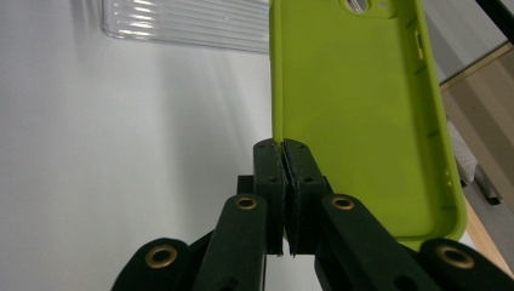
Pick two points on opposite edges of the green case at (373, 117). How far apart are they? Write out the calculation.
Physical size ≈ 6.5 cm
Edge pixels: (275, 139), (441, 103)
Size in pixels = √((441 − 275)² + (139 − 103)²) = 170 px
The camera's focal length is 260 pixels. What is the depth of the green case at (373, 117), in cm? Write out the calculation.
Distance = focal length × physical size ÷ size in pixels = 260 × 6.5 ÷ 170 = 9.9 cm
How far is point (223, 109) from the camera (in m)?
0.234
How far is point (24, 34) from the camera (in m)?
0.183
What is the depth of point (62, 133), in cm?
16.5
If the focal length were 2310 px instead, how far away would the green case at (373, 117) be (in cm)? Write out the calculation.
Distance = focal length × physical size ÷ size in pixels = 2310 × 6.5 ÷ 170 = 88.3 cm
